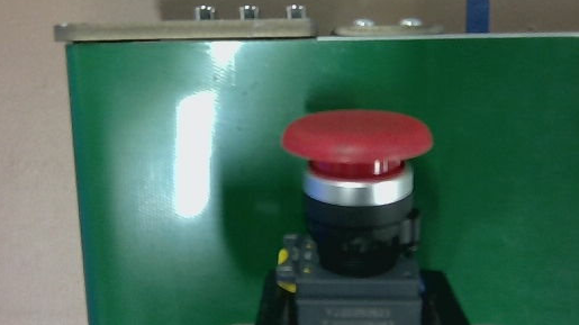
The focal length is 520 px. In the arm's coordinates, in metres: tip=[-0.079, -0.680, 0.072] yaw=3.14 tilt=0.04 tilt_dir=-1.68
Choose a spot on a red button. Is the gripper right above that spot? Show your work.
Red button: pixel (347, 144)
Where the gripper would land: (362, 300)
Offset right in the image ≈ -0.005 m
Offset up in the image ≈ 0.051 m
Image right, in the arm's axes = (cos(yaw), sin(yaw)) = (cos(3.14), sin(3.14)) = (-1.000, 0.002)
Image up, in the arm's axes = (-sin(yaw), cos(yaw)) = (-0.002, -1.000)
Move = offset right × image right + offset up × image up = -0.005 × (-1.000, 0.002) + 0.051 × (-0.002, -1.000) = (0.005, -0.051) m
Goal = tip + move = (-0.079, -0.680) + (0.005, -0.051) = (-0.074, -0.731) m
Length of the move = √(0.005² + (-0.051)²) = 0.051 m
Lined up (within 0.02 m)? 0.051 ≥ 0.02, so no
